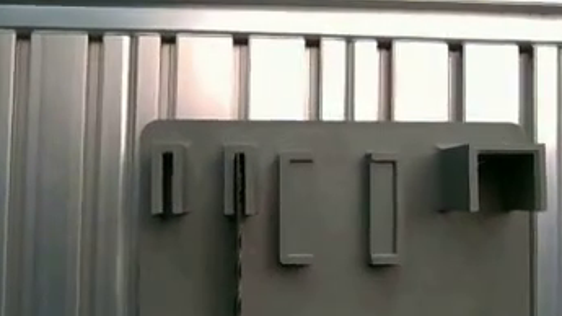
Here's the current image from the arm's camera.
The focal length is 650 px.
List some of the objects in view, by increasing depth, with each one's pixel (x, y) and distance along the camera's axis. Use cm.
gray rectangular bar: [297, 170], 33.7 cm
gray rectangular bar: [383, 168], 33.8 cm

